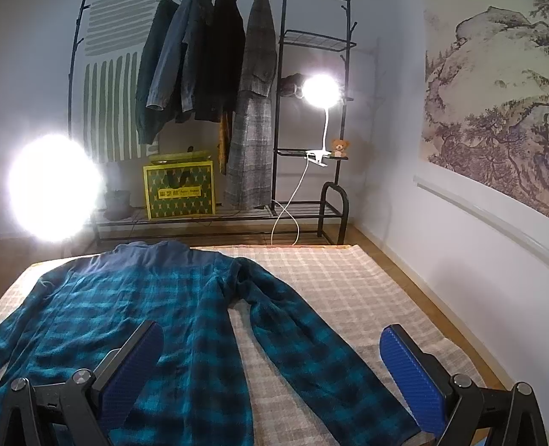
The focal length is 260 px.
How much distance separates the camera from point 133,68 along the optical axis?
3.282ft

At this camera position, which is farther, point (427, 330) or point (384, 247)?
point (384, 247)

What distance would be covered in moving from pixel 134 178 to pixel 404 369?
1485mm

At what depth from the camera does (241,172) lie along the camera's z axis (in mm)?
1124

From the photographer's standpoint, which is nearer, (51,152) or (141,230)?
(51,152)

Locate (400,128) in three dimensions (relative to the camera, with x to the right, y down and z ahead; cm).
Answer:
(74.3, -57.1, 136.5)

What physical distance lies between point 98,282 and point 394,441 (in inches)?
29.94

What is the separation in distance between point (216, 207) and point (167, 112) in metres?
0.550

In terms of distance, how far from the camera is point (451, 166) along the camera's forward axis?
99.1 cm

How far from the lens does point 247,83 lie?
3.155 ft

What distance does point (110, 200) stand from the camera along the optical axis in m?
1.245

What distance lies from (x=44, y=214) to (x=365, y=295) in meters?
1.126

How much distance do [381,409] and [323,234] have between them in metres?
1.410

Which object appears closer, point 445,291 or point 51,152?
point 51,152

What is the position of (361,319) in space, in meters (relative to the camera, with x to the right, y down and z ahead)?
(0.201, 0.217, 0.549)

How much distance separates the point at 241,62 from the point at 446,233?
1.207 metres

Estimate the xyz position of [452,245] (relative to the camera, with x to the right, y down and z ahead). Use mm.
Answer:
(835, 86, 1026)

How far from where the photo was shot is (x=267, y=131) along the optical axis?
116.8cm

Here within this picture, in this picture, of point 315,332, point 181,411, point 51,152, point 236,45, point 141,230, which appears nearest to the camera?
point 181,411

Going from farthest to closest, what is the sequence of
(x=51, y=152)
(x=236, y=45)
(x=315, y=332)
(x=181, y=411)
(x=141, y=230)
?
(x=141, y=230) > (x=236, y=45) > (x=51, y=152) > (x=315, y=332) > (x=181, y=411)

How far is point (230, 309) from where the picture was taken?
1.816 feet

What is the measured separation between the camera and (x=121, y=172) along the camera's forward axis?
1252mm

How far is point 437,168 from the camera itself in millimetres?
1099
